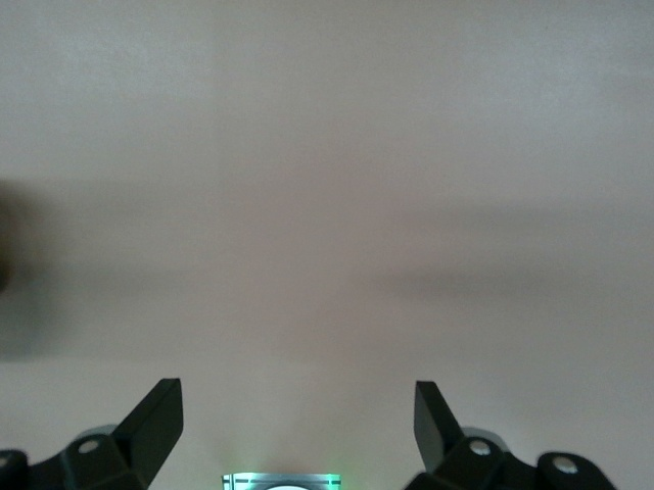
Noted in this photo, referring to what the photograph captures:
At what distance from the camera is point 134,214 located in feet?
1.68

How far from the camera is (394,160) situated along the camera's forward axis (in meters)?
0.50

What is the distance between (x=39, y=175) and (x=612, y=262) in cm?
77.3

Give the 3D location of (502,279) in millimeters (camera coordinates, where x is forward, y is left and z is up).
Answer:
(553, -242, -46)

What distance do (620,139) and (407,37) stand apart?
0.990 ft

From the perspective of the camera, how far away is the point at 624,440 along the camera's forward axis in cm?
64.8

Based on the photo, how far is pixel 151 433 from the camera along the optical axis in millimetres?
123

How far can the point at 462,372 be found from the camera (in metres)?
0.60

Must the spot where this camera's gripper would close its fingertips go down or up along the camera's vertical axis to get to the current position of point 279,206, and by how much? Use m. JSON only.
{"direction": "up", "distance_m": 0.111}

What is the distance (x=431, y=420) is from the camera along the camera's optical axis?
12.2 cm

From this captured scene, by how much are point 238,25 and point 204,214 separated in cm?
22.9

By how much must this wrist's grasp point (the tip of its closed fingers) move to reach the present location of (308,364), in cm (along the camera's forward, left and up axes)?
(42.6, 2.1, -11.7)

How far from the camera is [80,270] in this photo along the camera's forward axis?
0.53 meters

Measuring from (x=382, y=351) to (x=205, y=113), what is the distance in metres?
0.41

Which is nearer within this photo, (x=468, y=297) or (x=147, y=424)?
(x=147, y=424)

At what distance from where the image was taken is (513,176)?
50.8 centimetres

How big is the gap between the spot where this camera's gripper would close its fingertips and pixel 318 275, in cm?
38.1

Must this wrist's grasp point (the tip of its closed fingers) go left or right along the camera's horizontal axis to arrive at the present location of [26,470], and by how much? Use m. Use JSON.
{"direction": "left", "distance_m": 0.067}

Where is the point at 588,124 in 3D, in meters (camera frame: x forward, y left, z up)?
(0.489, -0.323, 0.153)

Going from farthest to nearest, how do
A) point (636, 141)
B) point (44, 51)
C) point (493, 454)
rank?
point (636, 141) → point (44, 51) → point (493, 454)

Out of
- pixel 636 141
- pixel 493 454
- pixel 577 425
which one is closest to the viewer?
pixel 493 454

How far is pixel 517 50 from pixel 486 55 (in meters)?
0.04

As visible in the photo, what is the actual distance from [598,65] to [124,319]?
2.290 ft

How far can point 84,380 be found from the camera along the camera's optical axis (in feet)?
1.94

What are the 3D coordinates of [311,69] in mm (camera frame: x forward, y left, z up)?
(462, 22, 208)

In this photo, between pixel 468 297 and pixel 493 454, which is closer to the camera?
pixel 493 454

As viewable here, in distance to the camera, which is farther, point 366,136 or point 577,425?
point 577,425
